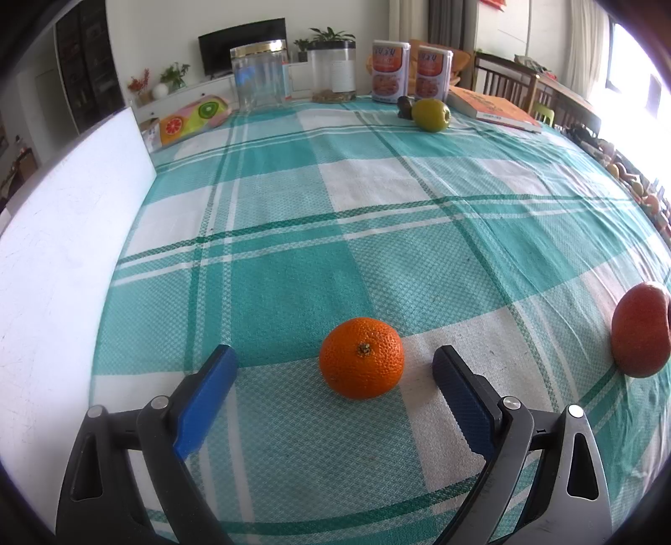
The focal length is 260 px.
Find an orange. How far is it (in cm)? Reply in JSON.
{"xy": [362, 356], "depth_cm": 9.0}
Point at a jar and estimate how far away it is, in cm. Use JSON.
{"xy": [331, 61], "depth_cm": 30.9}
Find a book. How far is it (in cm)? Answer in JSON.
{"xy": [499, 110], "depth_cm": 34.3}
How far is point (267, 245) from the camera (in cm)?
16.1
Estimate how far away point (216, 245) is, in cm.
16.3
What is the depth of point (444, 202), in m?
0.183
